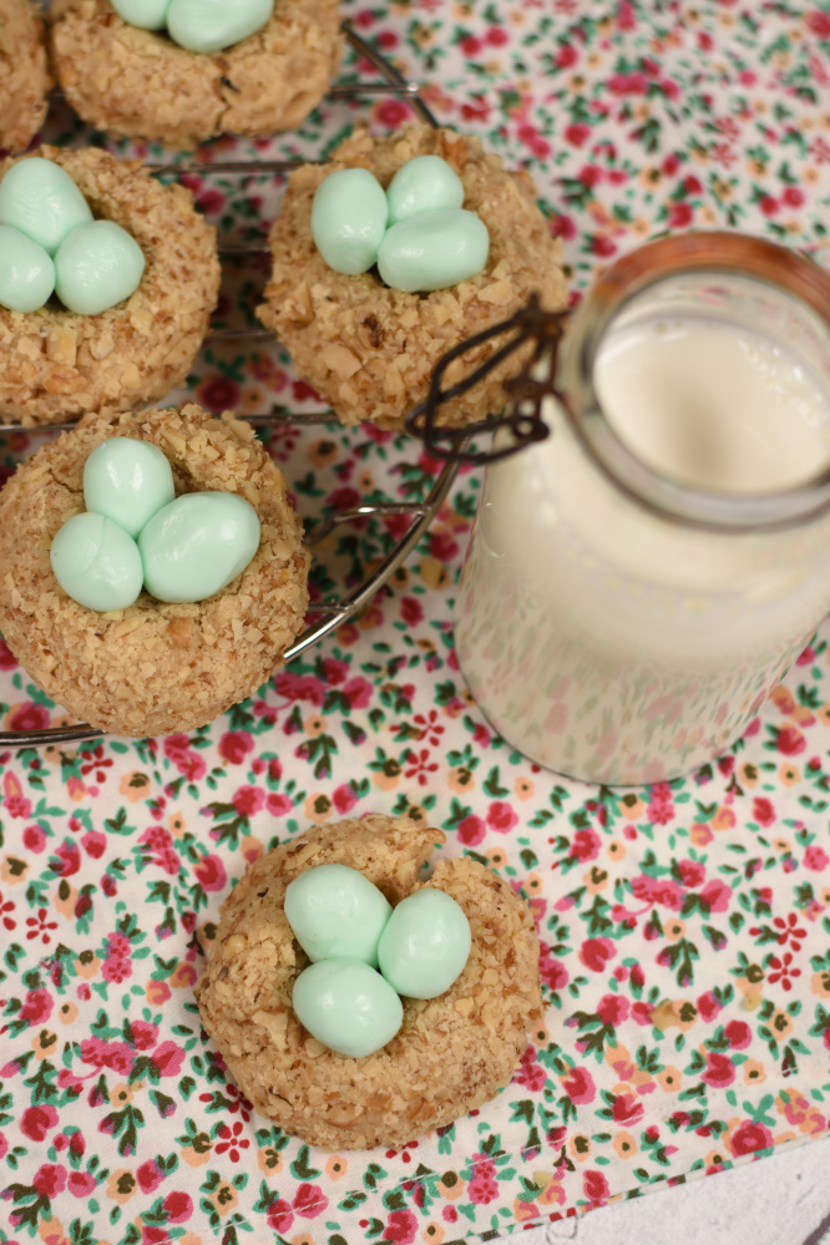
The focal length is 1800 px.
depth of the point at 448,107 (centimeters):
42.5
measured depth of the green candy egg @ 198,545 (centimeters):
30.8
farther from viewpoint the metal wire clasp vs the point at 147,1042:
point at 147,1042
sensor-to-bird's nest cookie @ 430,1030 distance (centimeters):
32.0
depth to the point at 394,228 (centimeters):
33.9
